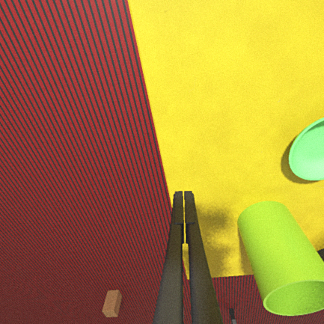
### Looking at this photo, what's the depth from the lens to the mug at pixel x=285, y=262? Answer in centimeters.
20.6 centimeters

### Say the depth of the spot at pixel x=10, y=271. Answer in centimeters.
214.7 centimeters

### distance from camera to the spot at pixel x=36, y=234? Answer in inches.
70.8 inches

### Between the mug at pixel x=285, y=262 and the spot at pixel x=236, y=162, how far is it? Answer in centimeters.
12.6 centimeters

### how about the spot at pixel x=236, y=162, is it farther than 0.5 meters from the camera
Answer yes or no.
no

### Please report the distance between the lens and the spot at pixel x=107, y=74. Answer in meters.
1.046 meters

